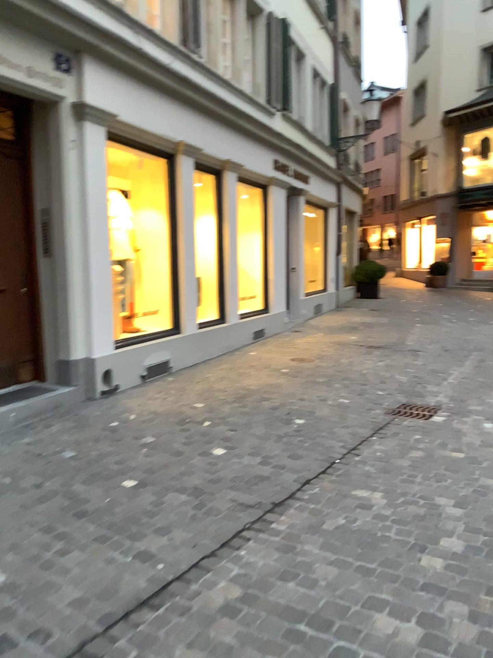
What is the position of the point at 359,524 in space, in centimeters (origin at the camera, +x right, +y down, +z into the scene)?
(59, 104, 279)

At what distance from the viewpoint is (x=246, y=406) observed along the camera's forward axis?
4.99 m

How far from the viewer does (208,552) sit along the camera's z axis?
257 cm

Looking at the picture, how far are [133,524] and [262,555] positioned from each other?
2.38 ft

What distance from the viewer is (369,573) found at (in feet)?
7.69

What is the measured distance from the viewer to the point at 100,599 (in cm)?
222

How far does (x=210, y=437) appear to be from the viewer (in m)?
4.17

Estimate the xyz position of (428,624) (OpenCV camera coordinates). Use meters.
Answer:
(0.68, 1.11, 1.99)

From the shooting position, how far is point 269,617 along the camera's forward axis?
2080 mm

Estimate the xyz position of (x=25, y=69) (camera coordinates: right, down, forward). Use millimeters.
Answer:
(-1751, -2008, 4312)

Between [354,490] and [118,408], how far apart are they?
2.45 meters

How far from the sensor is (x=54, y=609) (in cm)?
215

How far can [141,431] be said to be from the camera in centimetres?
426

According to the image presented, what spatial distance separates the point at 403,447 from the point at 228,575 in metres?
1.97

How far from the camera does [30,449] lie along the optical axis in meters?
3.86

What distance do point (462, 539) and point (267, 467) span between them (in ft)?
4.44
